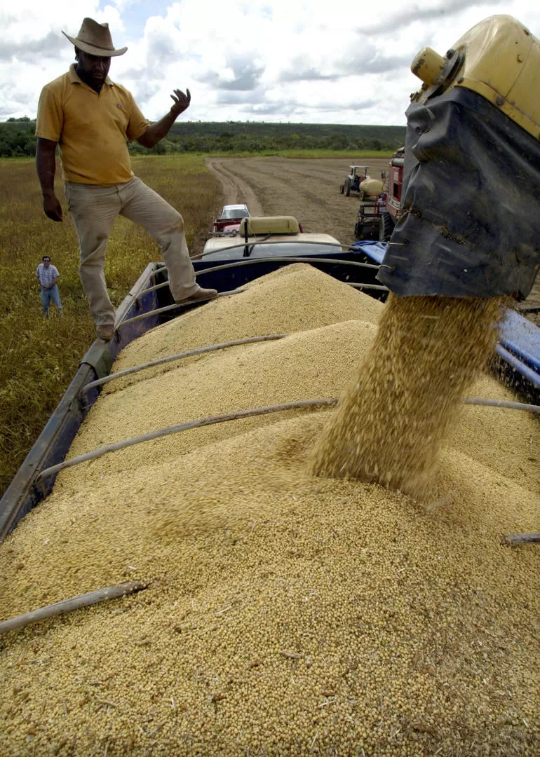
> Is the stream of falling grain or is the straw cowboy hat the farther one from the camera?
The straw cowboy hat.
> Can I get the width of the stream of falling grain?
Roughly 0.42 m.
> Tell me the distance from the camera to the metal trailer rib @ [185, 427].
Roughly 3.04 m.
